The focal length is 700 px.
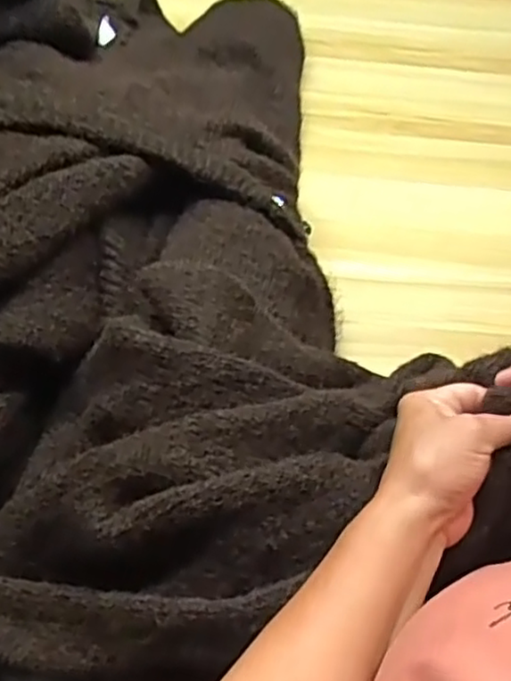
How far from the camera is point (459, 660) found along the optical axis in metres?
0.242

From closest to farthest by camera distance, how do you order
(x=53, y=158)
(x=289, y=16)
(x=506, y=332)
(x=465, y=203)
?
(x=53, y=158) < (x=506, y=332) < (x=465, y=203) < (x=289, y=16)

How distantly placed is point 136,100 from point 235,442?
0.336m

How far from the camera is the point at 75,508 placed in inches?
18.19

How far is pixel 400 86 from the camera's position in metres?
0.952

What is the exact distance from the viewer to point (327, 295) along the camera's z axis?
68.6 cm

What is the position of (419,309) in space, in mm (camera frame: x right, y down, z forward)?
(176, -29, 735)

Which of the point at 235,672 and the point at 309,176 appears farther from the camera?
the point at 309,176

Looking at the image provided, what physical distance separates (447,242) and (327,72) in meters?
0.316

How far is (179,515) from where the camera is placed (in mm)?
435

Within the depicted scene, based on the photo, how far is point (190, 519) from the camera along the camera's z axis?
0.434 meters

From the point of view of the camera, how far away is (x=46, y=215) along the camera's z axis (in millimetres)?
537

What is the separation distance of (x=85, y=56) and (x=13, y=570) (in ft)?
1.562

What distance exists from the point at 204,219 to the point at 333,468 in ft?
0.918

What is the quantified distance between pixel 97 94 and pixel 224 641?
18.20 inches

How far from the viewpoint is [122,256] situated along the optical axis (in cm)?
59.4

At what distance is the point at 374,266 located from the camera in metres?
0.766

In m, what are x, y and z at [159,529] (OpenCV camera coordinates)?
(-0.060, 0.122, 0.438)

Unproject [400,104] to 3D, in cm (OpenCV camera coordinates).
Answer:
(19.1, -29.7, 92.5)

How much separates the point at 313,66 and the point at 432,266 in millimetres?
350

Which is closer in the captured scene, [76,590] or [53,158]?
[76,590]

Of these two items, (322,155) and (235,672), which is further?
(322,155)

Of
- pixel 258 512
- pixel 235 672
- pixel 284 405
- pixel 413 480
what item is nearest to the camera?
pixel 235 672
